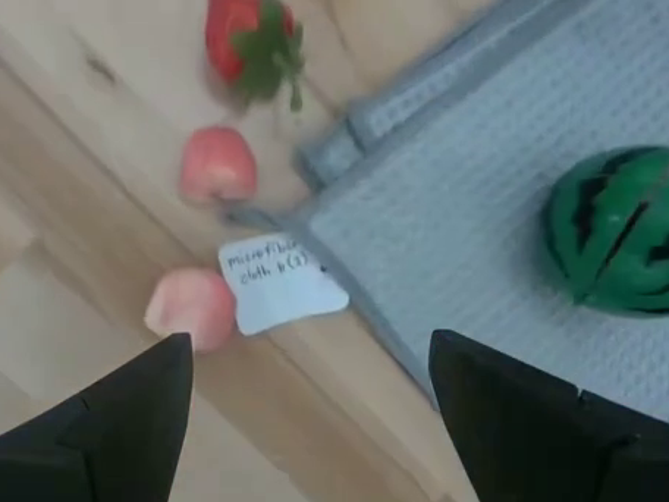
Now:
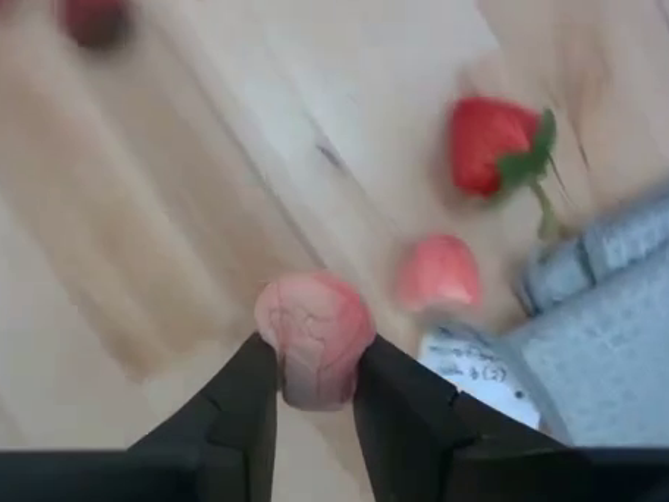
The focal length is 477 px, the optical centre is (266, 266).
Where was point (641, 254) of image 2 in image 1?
[402, 121]
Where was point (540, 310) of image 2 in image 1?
[324, 185]
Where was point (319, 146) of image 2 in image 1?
[89, 59]
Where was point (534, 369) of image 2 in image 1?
[323, 238]
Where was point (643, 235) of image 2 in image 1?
[400, 104]
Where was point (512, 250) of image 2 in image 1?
[291, 138]
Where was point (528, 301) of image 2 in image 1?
[312, 179]
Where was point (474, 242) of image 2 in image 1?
[255, 134]
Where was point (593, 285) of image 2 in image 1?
[364, 156]
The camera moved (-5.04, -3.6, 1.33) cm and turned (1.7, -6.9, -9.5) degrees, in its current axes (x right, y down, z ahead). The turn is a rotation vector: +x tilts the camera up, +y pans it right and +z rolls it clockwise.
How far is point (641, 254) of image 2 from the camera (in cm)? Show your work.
Same point in image 1: (402, 121)
Lens distortion: small
Corrected for the turn = (402, 121) rotated by (-1.7, 6.9, 9.5) degrees = (487, 160)
Shift in x = 487 - 641 = -154 px
Pixels from centre = 487 - 266 = 221 px
Depth = (focal length * move right - pixels from centre * move ahead) / shift = (477 * (-5.04) - 221 * 1.33) / (-154) = (-2404.08 - 293.93) / (-154) = -2698.01 / (-154) = 17.5 cm
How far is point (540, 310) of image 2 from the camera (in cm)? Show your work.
Same point in image 1: (324, 185)
Lens distortion: small
Corrected for the turn = (324, 185) rotated by (-1.7, 6.9, 9.5) degrees = (395, 213)
Shift in x = 395 - 540 = -145 px
Pixels from centre = 395 - 266 = 129 px
Depth = (focal length * move right - pixels from centre * move ahead) / shift = (477 * (-5.04) - 129 * 1.33) / (-145) = (-2404.08 - 171.57) / (-145) = -2575.65 / (-145) = 17.8 cm
